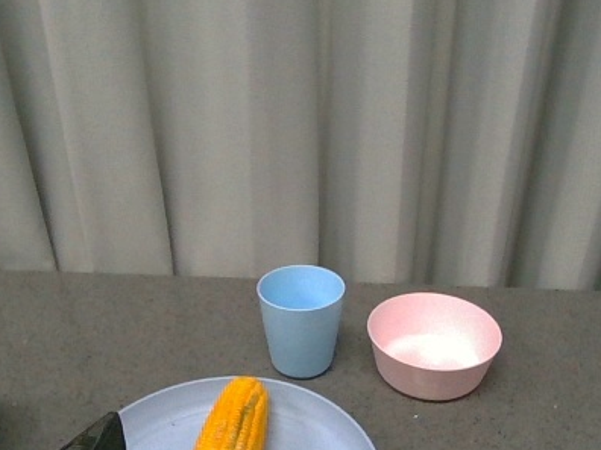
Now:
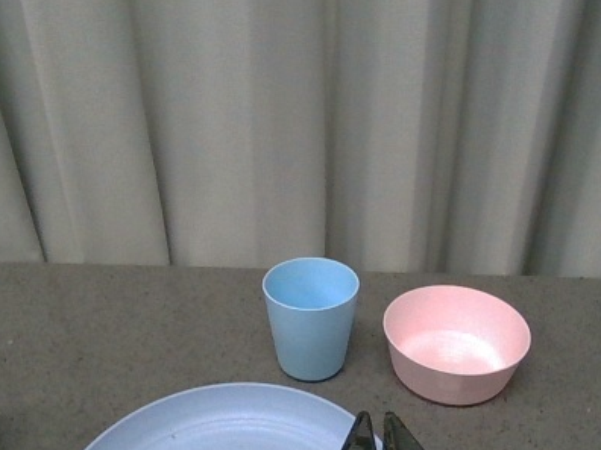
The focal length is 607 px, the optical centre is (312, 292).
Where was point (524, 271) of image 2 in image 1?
[505, 284]
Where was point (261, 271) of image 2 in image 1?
[257, 279]
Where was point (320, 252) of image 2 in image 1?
[313, 262]
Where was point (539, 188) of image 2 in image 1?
[516, 205]
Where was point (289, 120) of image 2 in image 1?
[284, 141]
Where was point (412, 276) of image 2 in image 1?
[398, 286]
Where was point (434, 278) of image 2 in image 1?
[419, 287]
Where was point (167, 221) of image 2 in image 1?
[171, 233]
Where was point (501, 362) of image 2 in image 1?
[474, 361]
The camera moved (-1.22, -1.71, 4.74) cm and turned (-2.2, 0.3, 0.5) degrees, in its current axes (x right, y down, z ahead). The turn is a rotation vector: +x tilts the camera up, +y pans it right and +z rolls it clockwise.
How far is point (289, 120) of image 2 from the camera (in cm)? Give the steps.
In image 1: (284, 141)
Lens distortion: small
With the camera's turn undone = (284, 141) rotated by (2.2, -0.3, -0.5) degrees = (279, 116)
Parallax in x = 279 - 289 = -10 px
Pixels from centre = 279 - 312 = -33 px
Depth = (focal length * move right - pixels from centre * move ahead) / parallax = (607 * (-1.22) - (-33) * 4.74) / (-10) = (-740.54 - (-156.42)) / (-10) = -584.12 / (-10) = 58.4 cm
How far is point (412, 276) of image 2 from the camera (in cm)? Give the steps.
In image 1: (398, 286)
Lens distortion: small
With the camera's turn undone = (398, 286) rotated by (2.2, -0.3, -0.5) degrees = (395, 262)
Parallax in x = 395 - 412 = -17 px
Pixels from centre = 395 - 312 = 83 px
Depth = (focal length * move right - pixels from centre * move ahead) / parallax = (607 * (-1.22) - 83 * 4.74) / (-17) = (-740.54 - 393.42) / (-17) = -1133.96 / (-17) = 66.7 cm
